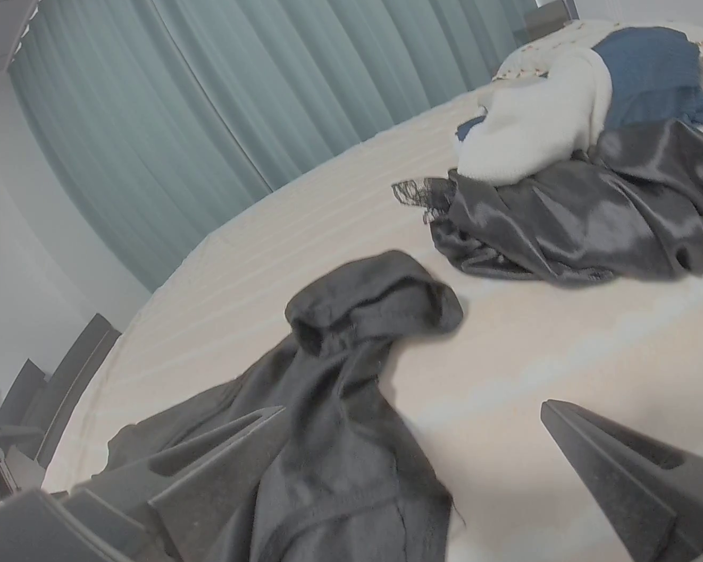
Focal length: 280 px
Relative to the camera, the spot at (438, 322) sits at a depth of 6.4 in.
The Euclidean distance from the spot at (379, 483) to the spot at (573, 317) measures 5.4 in.
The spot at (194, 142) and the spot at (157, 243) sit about 35.8 in from each other.
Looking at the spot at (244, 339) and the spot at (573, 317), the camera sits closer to the spot at (573, 317).
